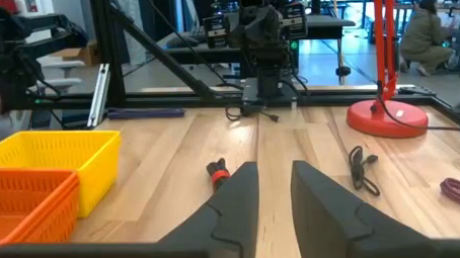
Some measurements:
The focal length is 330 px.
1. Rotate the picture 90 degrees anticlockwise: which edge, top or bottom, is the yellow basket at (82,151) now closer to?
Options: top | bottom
bottom
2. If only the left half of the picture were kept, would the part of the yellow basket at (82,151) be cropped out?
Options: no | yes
no
